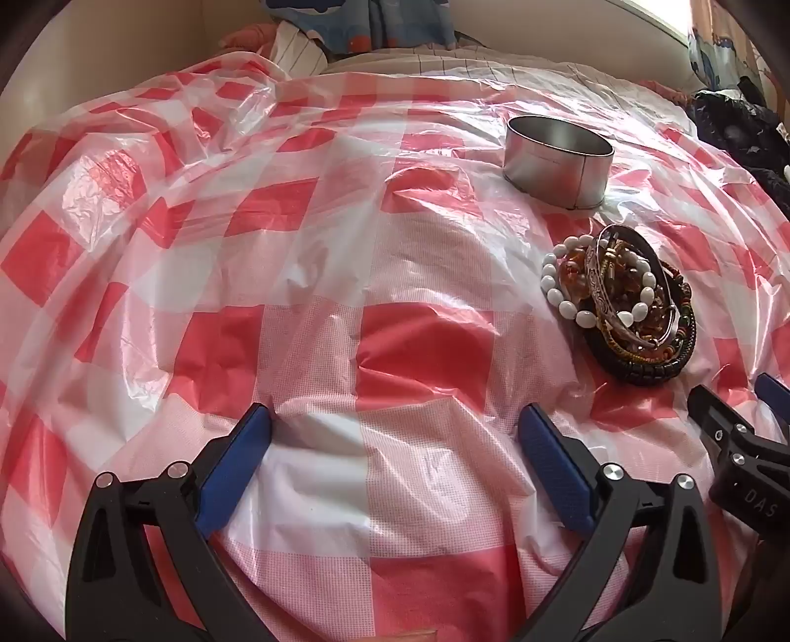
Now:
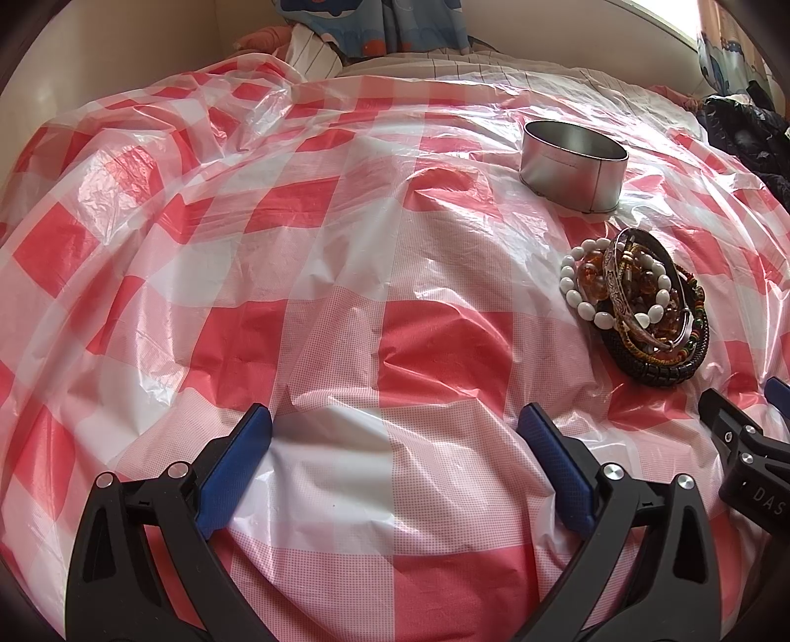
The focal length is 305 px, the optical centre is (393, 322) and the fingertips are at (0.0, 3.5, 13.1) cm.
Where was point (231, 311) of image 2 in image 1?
[212, 317]
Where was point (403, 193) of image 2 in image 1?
[381, 195]
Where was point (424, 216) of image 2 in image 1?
[402, 217]
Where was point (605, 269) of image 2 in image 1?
[587, 267]
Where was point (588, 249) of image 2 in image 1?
[571, 246]
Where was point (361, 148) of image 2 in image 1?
[340, 148]
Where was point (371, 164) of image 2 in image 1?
[349, 165]
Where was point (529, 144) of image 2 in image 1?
[512, 140]
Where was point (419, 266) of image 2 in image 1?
[397, 269]
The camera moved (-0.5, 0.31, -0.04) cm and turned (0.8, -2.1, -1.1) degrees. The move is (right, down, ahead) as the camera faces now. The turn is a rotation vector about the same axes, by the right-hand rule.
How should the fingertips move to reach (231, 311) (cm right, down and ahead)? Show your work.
Same point in image 1: (212, 317)
Lens distortion: too large to triangulate
Estimated depth ≈ 14.4 cm
Right of the camera ≈ -8.4 cm
Down from the camera ≈ -0.6 cm
Offset = (right, down, depth) - fingertips = (-8.4, -0.6, 14.4) - (0.0, 3.5, 13.1) = (-8.4, -4.1, 1.3) cm
Would closing now pinch that exact spot? no
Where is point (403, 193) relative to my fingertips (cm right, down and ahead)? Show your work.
Same point in image 1: (381, 195)
Lens distortion: small
Without the rotation = (381, 195) rotated by (-0.8, 2.1, 1.1) degrees = (395, 200)
Parallax in x = 395 - 403 = -8 px, too small to triangulate
Estimated depth ≈ 16.7 cm
Right of the camera ≈ 0.6 cm
Down from the camera ≈ -7.5 cm
Offset = (right, down, depth) - fingertips = (0.6, -7.5, 16.7) - (0.0, 3.5, 13.1) = (0.6, -11.0, 3.6) cm
Would closing now pinch that exact spot? no
